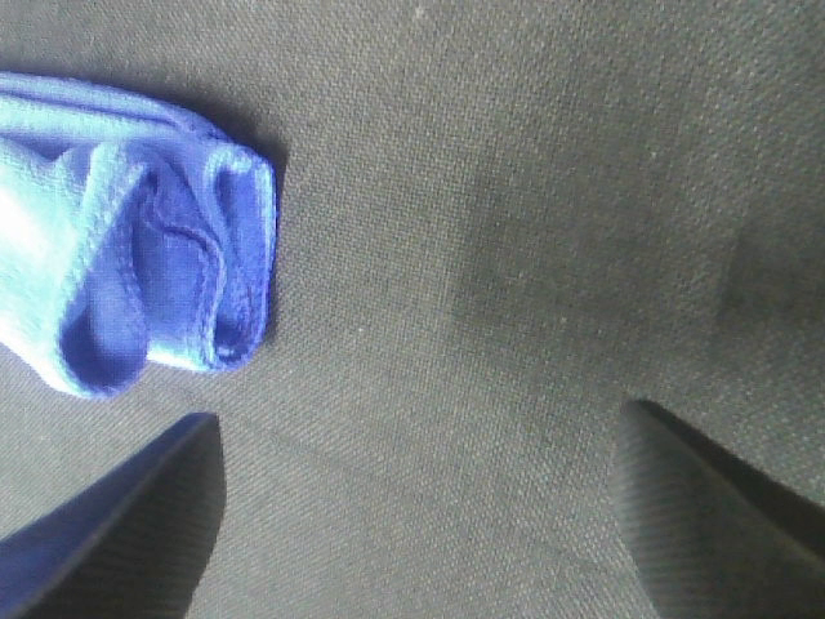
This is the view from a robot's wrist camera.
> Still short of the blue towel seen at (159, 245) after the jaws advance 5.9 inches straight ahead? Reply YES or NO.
NO
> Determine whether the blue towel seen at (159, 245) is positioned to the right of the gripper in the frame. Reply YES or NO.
NO
